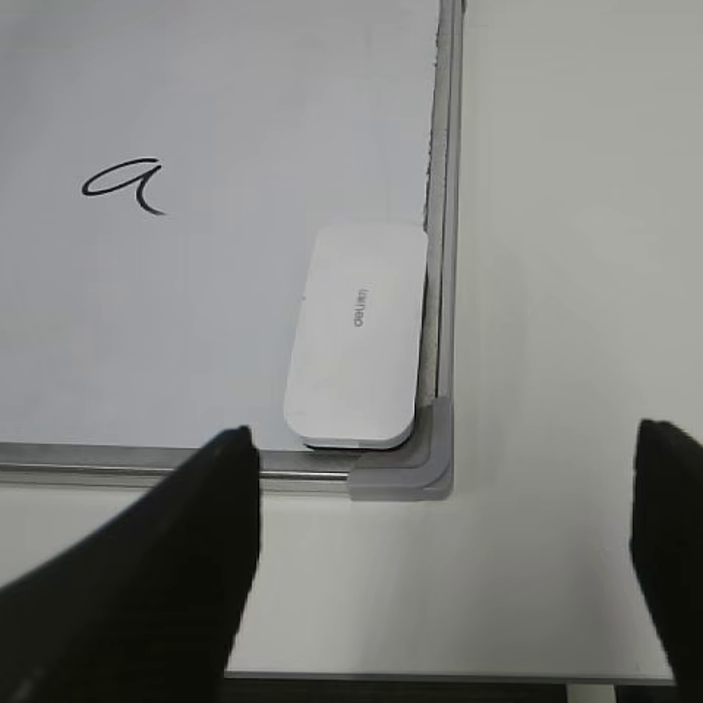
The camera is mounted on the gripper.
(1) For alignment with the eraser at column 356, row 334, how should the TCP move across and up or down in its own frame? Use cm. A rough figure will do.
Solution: Go 4 cm left and 8 cm down.
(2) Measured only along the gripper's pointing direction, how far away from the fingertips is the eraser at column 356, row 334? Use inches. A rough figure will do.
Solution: 9 in more.
